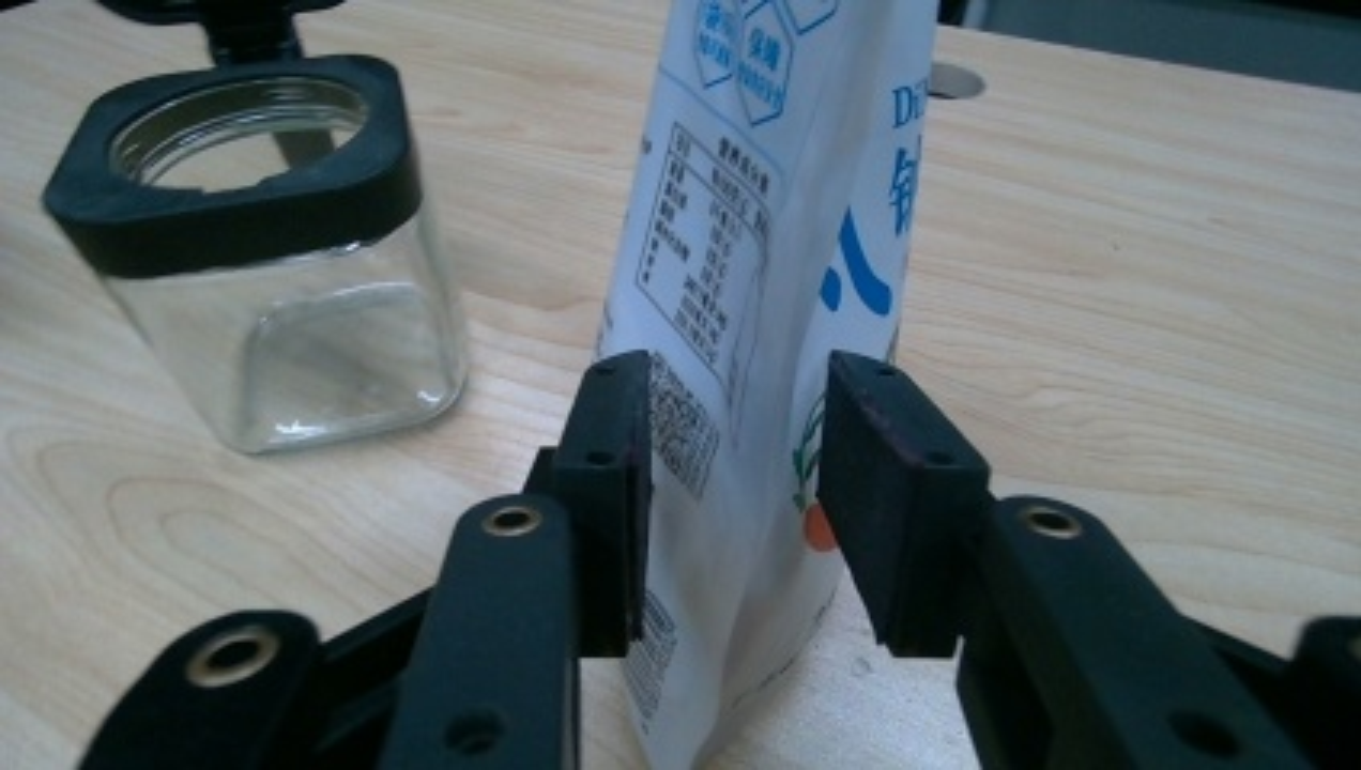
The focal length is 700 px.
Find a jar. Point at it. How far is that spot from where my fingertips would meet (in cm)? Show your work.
Where the fingertips would meet: pixel (734, 438), depth ~ 11.2 cm
Jar: pixel (239, 203), depth ~ 14.0 cm
Forward = object depth - fingertip depth = 14.0 - 11.2 = 2.8 cm
Right of the fingertips ~ -9.8 cm
Down from the fingertips ~ -4.5 cm
Distance = sqrt(forward**2 + right**2 + down**2) = sqrt(2.8**2 + (-9.8)**2 + (-4.5)**2) = 11.1 cm
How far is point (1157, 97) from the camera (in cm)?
36.6
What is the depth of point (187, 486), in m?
0.19
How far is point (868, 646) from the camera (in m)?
0.16
